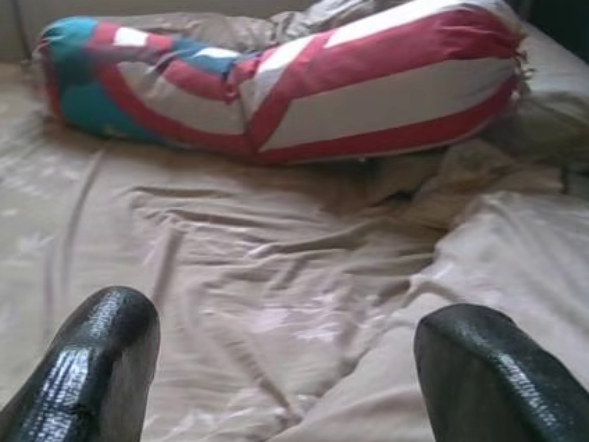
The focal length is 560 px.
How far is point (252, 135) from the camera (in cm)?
86.8
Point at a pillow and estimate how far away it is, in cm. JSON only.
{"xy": [411, 78], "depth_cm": 70.9}
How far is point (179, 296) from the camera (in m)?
0.636
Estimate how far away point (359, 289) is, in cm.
66.2
